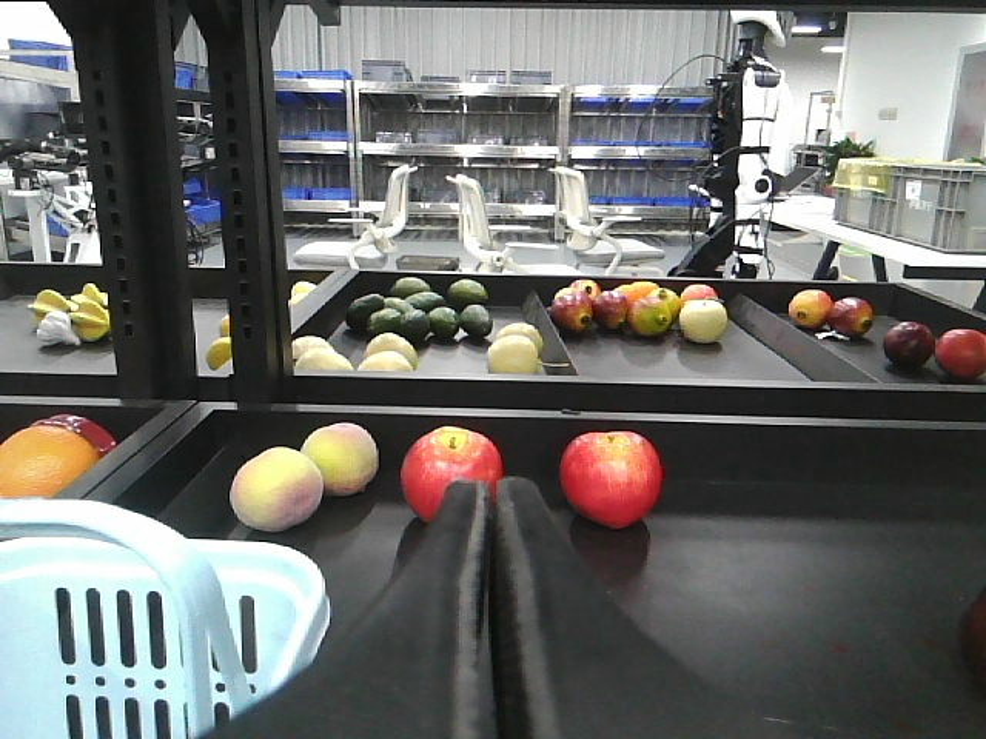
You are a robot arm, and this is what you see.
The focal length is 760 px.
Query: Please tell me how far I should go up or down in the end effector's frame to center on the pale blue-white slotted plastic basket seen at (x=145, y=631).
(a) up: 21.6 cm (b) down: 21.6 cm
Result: b
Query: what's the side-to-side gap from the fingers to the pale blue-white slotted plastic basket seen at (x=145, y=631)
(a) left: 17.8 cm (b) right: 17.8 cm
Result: a
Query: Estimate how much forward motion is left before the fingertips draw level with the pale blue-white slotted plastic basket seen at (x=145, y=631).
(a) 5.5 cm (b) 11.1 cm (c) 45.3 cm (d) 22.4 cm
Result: d
